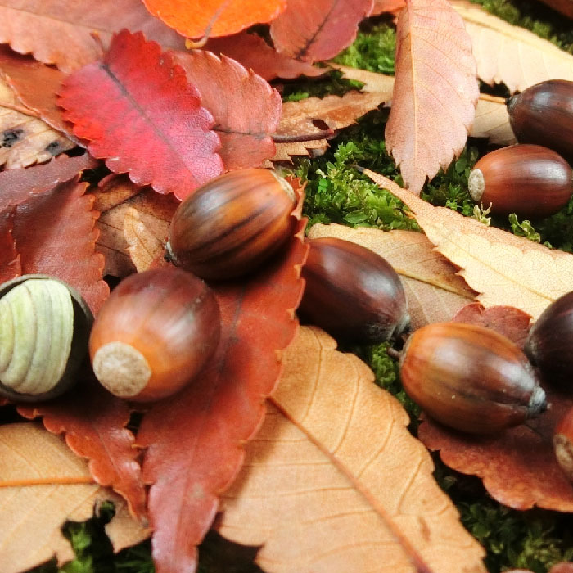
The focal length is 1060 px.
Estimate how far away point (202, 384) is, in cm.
13.9
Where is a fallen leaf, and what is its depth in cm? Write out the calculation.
Position in the image: (143, 117)
Edge pixels: (92, 65), (205, 181)
Apparent size = sqrt((205 - 92)^2 + (181 - 65)^2) = 162 px
Real size: about 2.5 cm
Distance from the camera = focal length * real size / apparent size = 1060 * 2.5 / 162 = 16.4 cm
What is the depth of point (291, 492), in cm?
13.3
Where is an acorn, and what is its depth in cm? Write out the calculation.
Position in the image: (471, 378)
Edge pixels: (403, 350), (544, 408)
Apparent size = sqrt((544 - 403)^2 + (408 - 350)^2) = 152 px
Real size: about 2.0 cm
Distance from the camera = focal length * real size / apparent size = 1060 * 2.0 / 152 = 13.9 cm
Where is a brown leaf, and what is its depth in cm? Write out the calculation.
Position in the image: (412, 268)
Edge pixels: (317, 224), (464, 306)
Apparent size = sqrt((464 - 317)^2 + (306 - 224)^2) = 168 px
Real size: about 2.6 cm
Distance from the camera = focal length * real size / apparent size = 1060 * 2.6 / 168 = 16.4 cm
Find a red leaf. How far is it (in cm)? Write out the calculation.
Position in the image: (218, 409)
Edge pixels: (156, 566), (301, 223)
Apparent size = sqrt((301 - 156)^2 + (566 - 223)^2) = 372 px
Real size: about 4.8 cm
Distance from the camera = focal length * real size / apparent size = 1060 * 4.8 / 372 = 13.7 cm
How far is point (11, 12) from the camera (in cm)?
18.4
